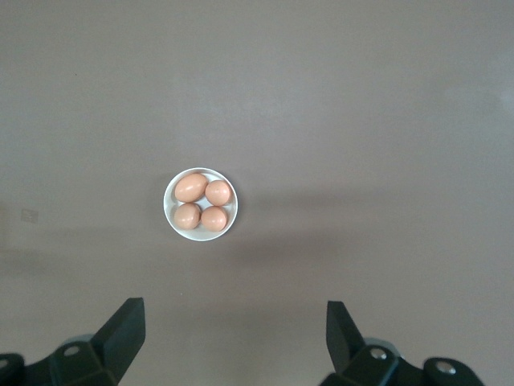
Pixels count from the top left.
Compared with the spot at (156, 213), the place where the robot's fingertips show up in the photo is lower.
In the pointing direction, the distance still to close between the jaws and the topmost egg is 35 centimeters.
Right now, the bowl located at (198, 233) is 36 centimeters from the gripper tips.
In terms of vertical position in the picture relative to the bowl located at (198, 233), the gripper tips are further down.
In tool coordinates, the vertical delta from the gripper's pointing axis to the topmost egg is 3 centimeters up.
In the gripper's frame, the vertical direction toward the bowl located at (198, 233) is down.
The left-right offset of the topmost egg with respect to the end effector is 10 centimeters to the left.
